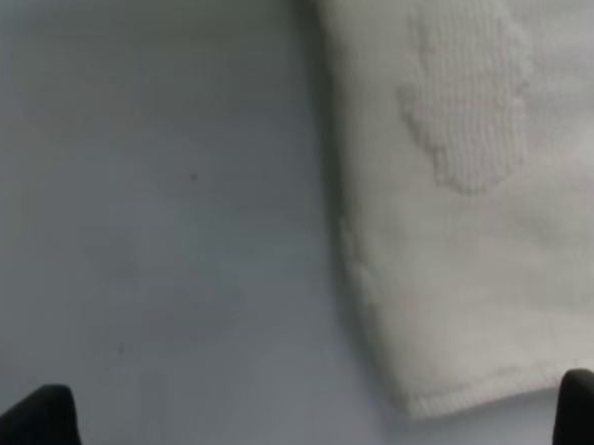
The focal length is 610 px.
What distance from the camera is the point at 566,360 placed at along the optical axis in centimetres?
15.9

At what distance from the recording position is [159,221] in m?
0.157

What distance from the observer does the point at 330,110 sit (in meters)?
0.150

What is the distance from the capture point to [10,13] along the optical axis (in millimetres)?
147

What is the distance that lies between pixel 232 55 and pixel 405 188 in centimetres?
5.2

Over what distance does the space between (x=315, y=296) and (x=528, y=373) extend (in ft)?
0.190

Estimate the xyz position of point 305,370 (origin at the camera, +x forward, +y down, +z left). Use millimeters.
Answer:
(166, 40, -2)

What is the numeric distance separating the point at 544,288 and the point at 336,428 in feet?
0.220

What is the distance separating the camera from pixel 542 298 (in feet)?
0.511

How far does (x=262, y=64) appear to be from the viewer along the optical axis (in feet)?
0.486

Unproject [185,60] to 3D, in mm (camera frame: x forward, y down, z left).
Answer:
(148, -39, 26)

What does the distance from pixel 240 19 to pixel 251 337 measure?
8.0 cm

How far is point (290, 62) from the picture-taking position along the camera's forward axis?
148mm

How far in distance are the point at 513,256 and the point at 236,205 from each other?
7.0 centimetres

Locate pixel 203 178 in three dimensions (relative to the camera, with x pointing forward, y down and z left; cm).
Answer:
(15.5, -1.1, 2.3)

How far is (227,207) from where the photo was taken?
156mm

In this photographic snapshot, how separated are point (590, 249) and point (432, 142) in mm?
49

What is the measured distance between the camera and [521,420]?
16.9cm
